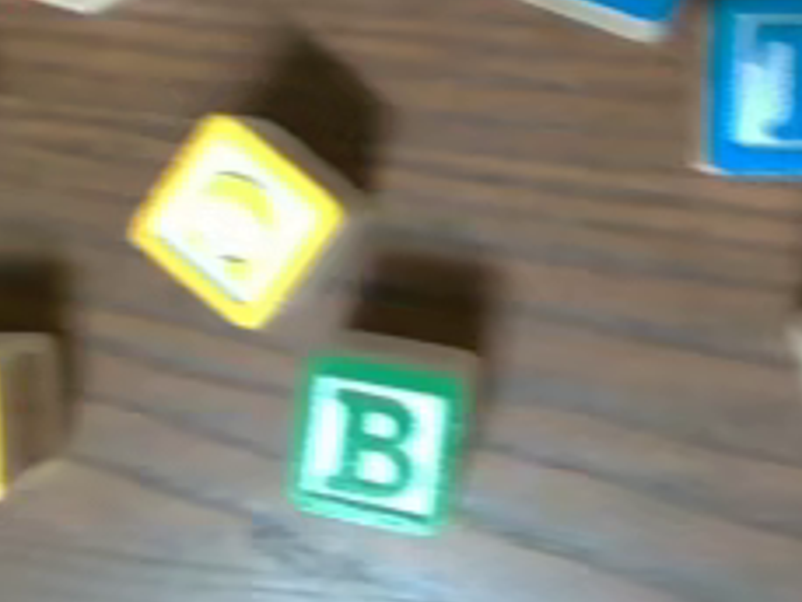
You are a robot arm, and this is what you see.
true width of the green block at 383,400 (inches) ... 1.2
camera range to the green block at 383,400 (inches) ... 8.1
